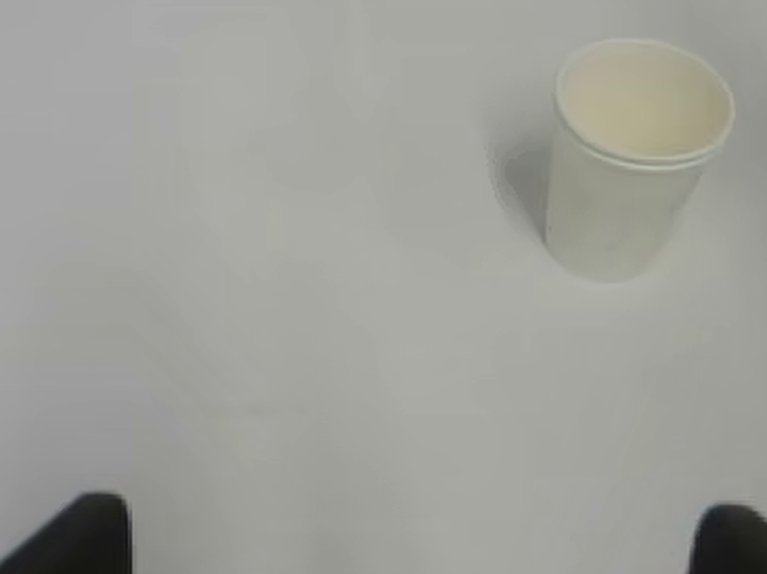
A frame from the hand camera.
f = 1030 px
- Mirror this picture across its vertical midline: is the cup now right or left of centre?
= left
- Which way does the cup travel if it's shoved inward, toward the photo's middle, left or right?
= left
